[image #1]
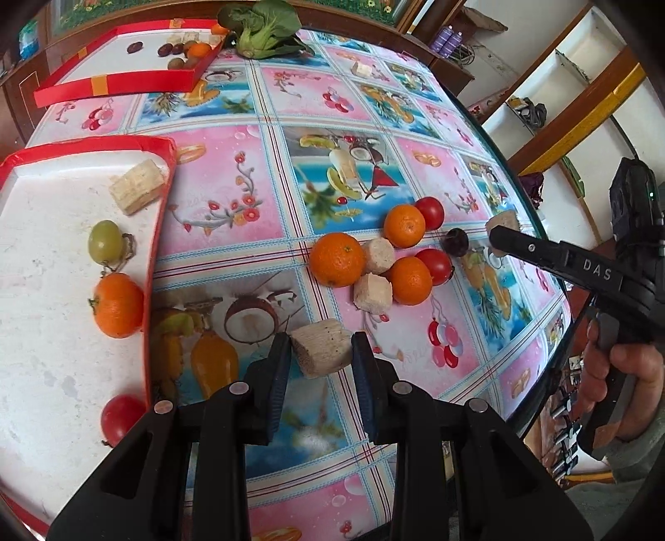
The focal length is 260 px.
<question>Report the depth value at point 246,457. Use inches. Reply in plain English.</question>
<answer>Looks like 4.7 in.</answer>
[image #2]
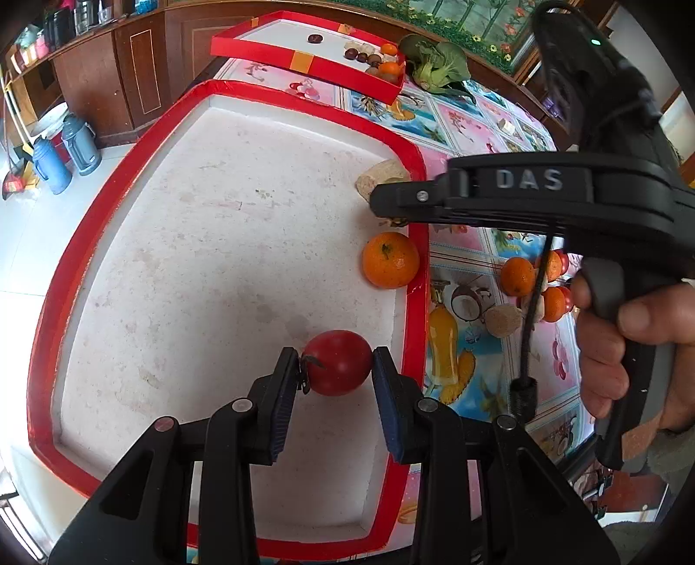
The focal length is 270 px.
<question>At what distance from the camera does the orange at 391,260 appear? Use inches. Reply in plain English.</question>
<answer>Roughly 6.0 in.</answer>
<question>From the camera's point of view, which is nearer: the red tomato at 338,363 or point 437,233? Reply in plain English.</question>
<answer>The red tomato at 338,363 is the nearer one.</answer>
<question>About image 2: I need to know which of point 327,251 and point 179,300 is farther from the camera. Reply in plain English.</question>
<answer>Point 327,251, by depth.</answer>
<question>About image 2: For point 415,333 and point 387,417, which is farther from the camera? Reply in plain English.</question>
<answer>Point 415,333 is the more distant one.</answer>
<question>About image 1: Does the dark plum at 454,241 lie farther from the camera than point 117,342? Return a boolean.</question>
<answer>true</answer>
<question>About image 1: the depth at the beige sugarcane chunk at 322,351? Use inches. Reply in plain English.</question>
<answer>Approximately 4.5 in.</answer>
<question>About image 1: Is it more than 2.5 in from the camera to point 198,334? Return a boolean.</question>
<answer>true</answer>
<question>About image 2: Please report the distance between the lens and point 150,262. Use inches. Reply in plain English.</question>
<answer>Looks like 5.2 in.</answer>
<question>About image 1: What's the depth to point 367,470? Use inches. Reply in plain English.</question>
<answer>The camera is 5.2 in from point 367,470.</answer>
